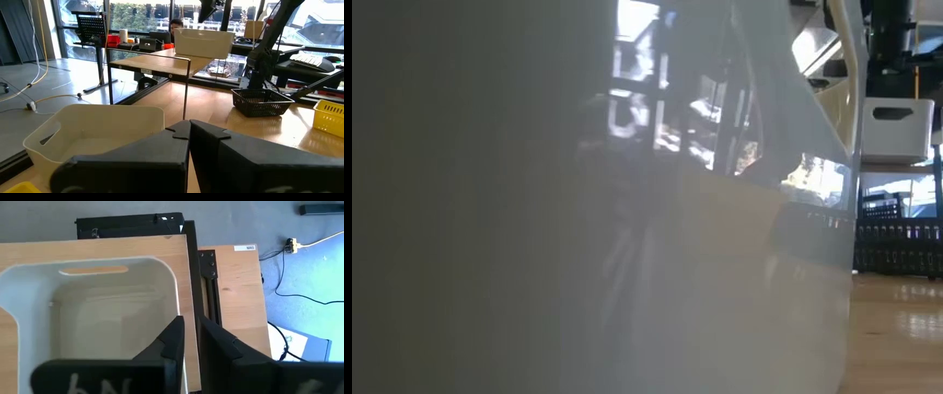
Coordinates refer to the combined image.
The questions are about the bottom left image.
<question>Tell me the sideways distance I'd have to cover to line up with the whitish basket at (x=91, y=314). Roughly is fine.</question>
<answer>left 10cm</answer>
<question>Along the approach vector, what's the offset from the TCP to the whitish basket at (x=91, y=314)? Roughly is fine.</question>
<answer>9cm</answer>
